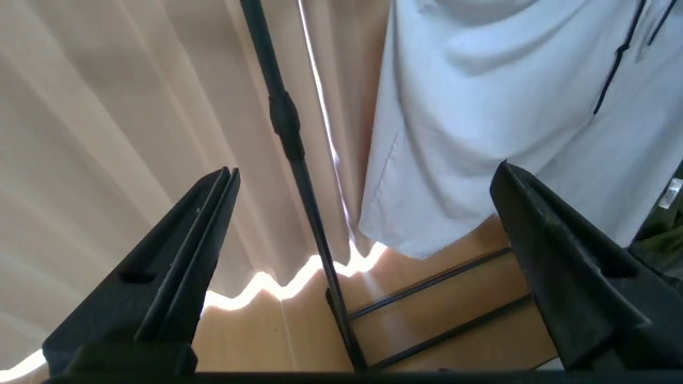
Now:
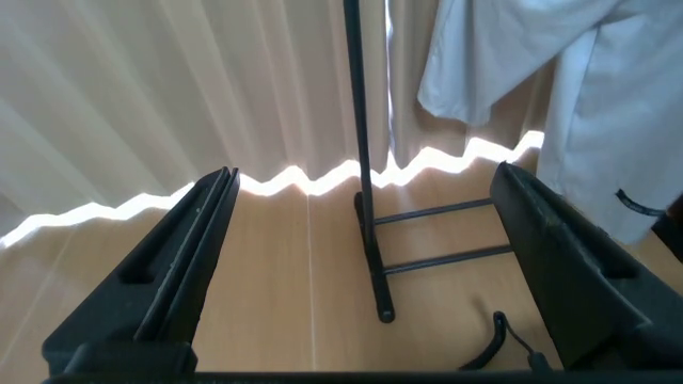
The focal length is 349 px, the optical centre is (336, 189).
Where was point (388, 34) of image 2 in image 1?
[335, 160]
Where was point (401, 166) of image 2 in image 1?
[364, 255]
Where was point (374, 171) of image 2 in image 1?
[338, 263]
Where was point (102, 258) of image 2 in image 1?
out of view
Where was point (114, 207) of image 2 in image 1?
hidden
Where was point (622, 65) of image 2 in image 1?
hidden
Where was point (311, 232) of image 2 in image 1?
[290, 339]
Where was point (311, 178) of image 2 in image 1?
[281, 284]
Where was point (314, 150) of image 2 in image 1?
[278, 254]
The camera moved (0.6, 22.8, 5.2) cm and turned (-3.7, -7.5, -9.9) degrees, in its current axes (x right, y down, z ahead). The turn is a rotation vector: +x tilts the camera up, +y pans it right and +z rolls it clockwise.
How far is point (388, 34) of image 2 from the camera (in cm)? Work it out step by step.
Same point in image 1: (335, 160)
Lens distortion: small
With the camera's turn undone = (335, 160) rotated by (3.7, 7.5, 9.9) degrees = (388, 141)
Shift in y = 141 - 34 = 107 px
Pixels from centre = 141 - 189 = -48 px
Depth = (focal length * move down - pixels from centre * move ahead) / shift = (349 * 22.8 - (-48) * 5.2) / 107 = (7957.2 - (-249.6)) / 107 = 8206.8 / 107 = 76.7 cm
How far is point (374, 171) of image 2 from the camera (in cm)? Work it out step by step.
Same point in image 1: (338, 263)
Lens distortion: small
With the camera's turn undone = (338, 263) rotated by (3.7, 7.5, 9.9) degrees = (373, 243)
Shift in y = 243 - 171 = 72 px
Pixels from centre = 243 - 189 = 54 px
Depth = (focal length * move down - pixels from centre * move ahead) / shift = (349 * 22.8 - 54 * 5.2) / 72 = (7957.2 - 280.8) / 72 = 7676.4 / 72 = 106.6 cm
